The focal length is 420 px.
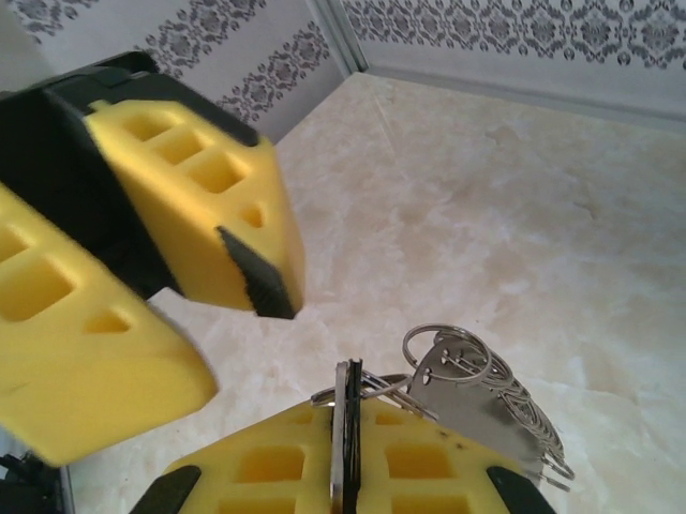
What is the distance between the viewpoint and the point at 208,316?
0.551m

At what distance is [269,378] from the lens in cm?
44.7

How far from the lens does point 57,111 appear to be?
4.05 inches

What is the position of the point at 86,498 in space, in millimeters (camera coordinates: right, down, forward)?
(-285, 263, 462)

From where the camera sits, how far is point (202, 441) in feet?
1.436

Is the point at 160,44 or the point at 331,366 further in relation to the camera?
the point at 160,44

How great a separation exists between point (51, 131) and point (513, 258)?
1.245ft

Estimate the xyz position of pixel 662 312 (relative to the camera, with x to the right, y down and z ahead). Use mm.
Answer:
(243, 39, 317)

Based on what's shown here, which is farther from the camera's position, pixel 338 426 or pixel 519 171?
pixel 519 171

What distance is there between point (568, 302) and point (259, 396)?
0.309 m

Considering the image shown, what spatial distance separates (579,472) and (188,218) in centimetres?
31.4

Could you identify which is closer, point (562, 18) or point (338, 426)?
point (338, 426)

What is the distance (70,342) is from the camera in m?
0.060

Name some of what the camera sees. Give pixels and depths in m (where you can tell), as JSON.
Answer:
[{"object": "table", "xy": [515, 214], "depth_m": 0.429}, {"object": "keyring", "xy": [370, 382]}, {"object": "keys", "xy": [482, 402]}]

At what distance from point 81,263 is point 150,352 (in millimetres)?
21

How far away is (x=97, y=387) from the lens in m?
0.063

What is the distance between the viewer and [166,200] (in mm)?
90

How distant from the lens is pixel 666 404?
0.932 ft
